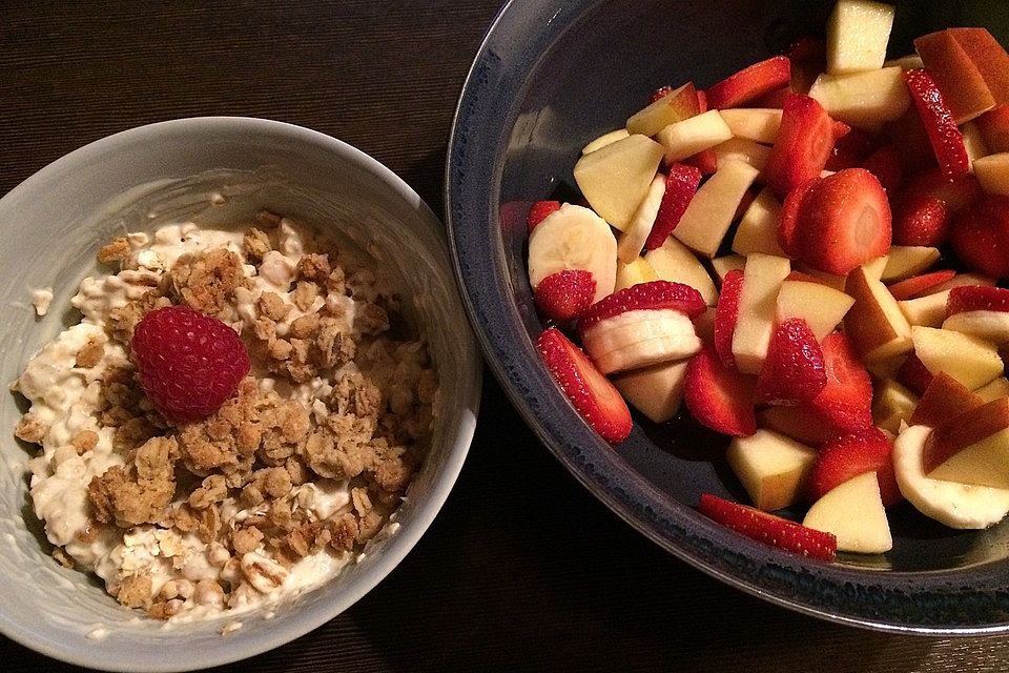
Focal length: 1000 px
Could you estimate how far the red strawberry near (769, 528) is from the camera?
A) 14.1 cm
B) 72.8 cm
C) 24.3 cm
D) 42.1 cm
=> C) 24.3 cm
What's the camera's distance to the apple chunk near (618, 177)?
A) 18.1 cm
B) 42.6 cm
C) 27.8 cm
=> C) 27.8 cm
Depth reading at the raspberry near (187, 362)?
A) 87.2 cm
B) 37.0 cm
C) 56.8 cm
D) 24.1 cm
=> D) 24.1 cm
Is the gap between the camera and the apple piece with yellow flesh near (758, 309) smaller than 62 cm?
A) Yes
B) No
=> A) Yes
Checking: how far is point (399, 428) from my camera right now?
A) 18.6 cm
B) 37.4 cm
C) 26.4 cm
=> C) 26.4 cm
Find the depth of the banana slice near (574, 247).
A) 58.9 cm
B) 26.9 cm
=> B) 26.9 cm
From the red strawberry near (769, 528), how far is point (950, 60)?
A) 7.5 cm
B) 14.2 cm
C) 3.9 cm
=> B) 14.2 cm
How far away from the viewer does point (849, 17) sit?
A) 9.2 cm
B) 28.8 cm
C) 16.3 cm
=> B) 28.8 cm
